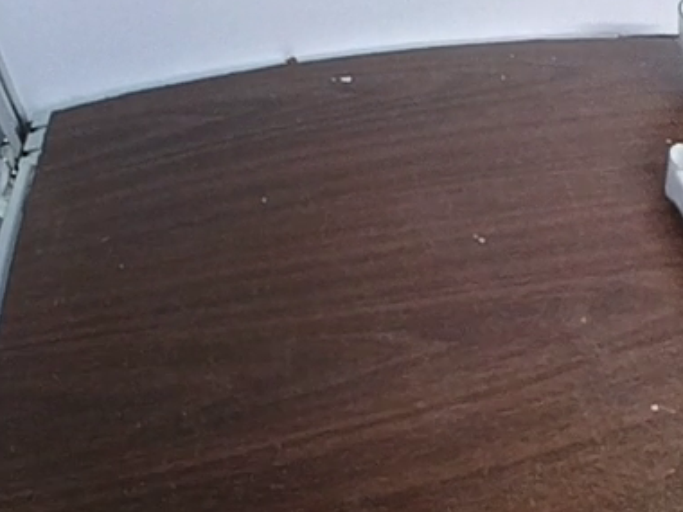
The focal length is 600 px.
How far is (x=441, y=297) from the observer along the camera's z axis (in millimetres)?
258

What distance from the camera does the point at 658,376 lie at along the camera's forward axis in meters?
0.225

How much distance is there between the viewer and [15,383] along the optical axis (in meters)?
0.234

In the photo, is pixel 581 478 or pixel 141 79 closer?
pixel 581 478

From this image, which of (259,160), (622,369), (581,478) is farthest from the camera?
(259,160)

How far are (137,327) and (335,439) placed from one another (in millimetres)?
102

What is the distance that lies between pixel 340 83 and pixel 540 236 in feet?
0.561

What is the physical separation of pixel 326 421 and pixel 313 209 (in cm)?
11.6

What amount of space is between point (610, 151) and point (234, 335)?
0.769 ft

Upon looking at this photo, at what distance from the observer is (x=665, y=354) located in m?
0.232

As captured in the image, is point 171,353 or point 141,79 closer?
point 171,353

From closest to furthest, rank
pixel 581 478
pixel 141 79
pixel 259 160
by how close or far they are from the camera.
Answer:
pixel 581 478, pixel 259 160, pixel 141 79

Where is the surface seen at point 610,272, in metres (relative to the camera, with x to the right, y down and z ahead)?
(0.125, 0.006, 0.264)

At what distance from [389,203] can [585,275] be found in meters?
0.101

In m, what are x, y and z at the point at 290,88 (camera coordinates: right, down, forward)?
(-0.032, -0.107, 0.378)

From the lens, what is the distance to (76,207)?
0.311m

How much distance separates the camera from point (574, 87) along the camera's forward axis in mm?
375

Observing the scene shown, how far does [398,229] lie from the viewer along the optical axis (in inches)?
11.30

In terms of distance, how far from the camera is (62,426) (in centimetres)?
21.9

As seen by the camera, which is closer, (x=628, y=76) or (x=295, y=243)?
(x=295, y=243)

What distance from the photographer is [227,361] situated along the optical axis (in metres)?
0.239

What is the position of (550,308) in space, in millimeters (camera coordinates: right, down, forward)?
(91, 22, 251)

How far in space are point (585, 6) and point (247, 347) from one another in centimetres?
39.0
